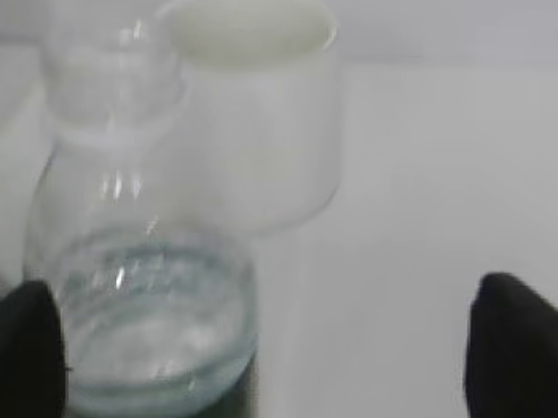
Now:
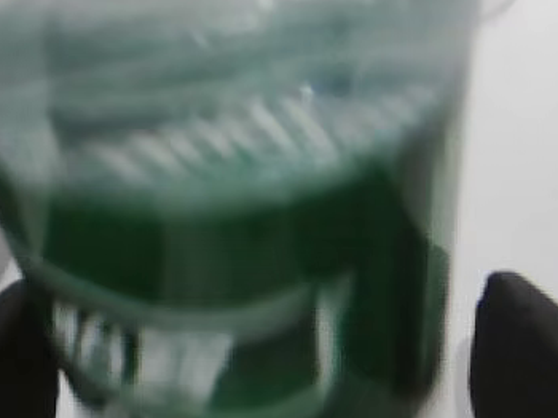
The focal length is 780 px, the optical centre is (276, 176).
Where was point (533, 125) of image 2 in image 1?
[344, 244]
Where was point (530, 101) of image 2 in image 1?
[344, 227]
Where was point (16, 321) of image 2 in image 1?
on the gripper
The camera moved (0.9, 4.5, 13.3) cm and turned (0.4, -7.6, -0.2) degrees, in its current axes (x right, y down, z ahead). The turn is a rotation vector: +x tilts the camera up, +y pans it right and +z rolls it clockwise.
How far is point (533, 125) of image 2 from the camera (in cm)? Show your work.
Match in image 1: (344, 244)
Lens distortion: small
Corrected for the turn = (344, 244) rotated by (-0.4, 7.6, 0.2) degrees = (450, 251)
Shift in y = 251 − 125 = 126 px
Pixels from centre = 251 − 176 = 75 px
Depth = (focal length × move down − pixels from centre × move ahead) / shift = (780 × 4.5 − 75 × 13.3) / 126 = (3510 − 997.5) / 126 = 2512.5 / 126 = 19.9 cm
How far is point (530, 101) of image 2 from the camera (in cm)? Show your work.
Match in image 1: (344, 227)
Lens distortion: small
Corrected for the turn = (344, 227) rotated by (-0.4, 7.6, 0.2) degrees = (450, 234)
Shift in y = 234 − 101 = 133 px
Pixels from centre = 234 − 176 = 58 px
Depth = (focal length × move down − pixels from centre × move ahead) / shift = (780 × 4.5 − 58 × 13.3) / 133 = (3510 − 771.4) / 133 = 2738.6 / 133 = 20.6 cm
